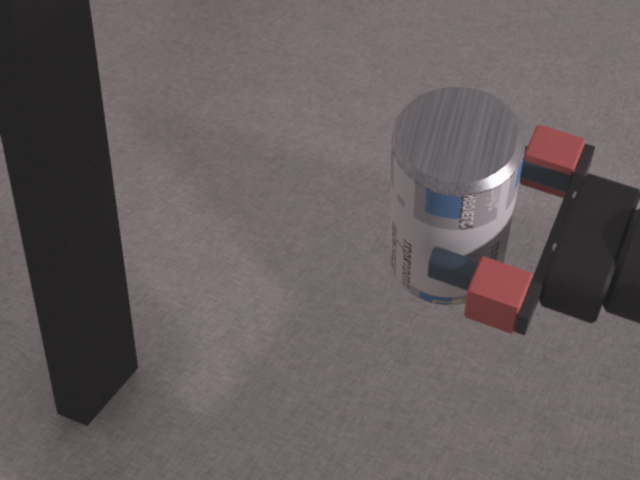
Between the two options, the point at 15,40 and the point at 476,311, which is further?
the point at 15,40

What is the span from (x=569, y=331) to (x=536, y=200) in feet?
1.14

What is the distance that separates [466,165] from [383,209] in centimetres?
150.7

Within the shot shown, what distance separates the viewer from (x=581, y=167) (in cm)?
61.0

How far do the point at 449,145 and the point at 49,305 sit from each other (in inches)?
41.49

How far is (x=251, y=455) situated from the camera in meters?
1.61

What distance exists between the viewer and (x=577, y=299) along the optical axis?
57.1 centimetres

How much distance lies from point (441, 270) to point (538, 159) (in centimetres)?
8.3

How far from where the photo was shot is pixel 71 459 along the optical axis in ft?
5.26

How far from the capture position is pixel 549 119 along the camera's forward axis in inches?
90.26

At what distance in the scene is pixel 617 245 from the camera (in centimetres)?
56.9

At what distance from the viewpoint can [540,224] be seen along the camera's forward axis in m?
2.03

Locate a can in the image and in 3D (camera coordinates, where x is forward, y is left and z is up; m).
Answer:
[452,184], at (0.547, -0.064, 0.027)

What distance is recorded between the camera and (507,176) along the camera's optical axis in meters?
0.55

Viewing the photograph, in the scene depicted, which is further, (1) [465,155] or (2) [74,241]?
(2) [74,241]

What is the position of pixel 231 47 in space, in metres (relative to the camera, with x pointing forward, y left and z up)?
(2.511, 0.195, 0.425)

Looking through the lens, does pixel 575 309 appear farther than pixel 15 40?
No

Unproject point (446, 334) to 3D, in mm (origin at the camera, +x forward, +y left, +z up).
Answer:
(1805, -201, -150)
